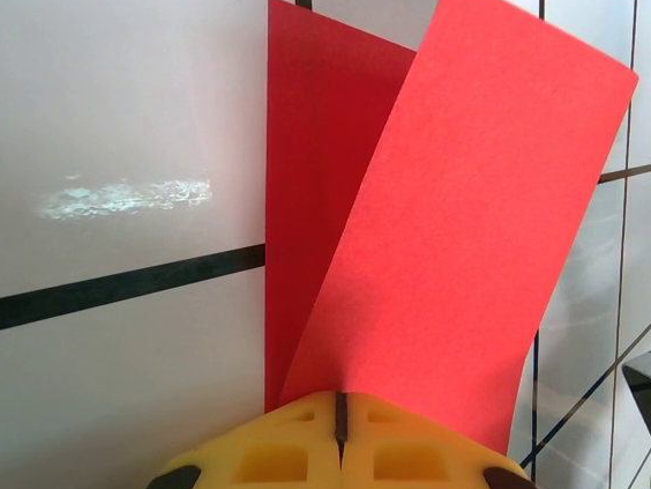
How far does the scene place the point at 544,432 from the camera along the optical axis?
0.584ft

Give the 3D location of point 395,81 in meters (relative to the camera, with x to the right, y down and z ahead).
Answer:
(0.015, -0.036, 0.100)

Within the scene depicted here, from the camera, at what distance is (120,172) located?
6.4cm

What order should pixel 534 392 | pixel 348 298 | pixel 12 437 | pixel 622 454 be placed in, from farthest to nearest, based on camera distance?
1. pixel 622 454
2. pixel 534 392
3. pixel 348 298
4. pixel 12 437

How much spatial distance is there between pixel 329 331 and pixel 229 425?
2.6 centimetres

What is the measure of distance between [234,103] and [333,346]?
5.1cm

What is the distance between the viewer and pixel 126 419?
68 mm

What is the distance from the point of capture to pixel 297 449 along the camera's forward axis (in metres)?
0.071

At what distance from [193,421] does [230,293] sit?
2.2cm

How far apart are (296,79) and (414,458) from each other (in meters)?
0.067

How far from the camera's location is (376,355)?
0.101 m

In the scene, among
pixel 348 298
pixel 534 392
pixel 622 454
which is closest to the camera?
pixel 348 298

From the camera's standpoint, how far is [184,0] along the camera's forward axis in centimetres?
6.8

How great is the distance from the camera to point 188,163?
0.233ft

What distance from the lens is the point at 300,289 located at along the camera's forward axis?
8.8 centimetres

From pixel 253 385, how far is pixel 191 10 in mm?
63

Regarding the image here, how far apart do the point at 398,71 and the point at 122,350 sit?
0.078 m

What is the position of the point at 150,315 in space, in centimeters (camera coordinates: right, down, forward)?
(-2.6, 1.1, 6.9)

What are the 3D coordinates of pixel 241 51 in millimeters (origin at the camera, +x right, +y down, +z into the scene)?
(-14, -32, 75)

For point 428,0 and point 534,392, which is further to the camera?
point 534,392

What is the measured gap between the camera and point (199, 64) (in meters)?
0.071

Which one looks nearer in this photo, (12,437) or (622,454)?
(12,437)

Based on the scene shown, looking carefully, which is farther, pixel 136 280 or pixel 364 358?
pixel 364 358
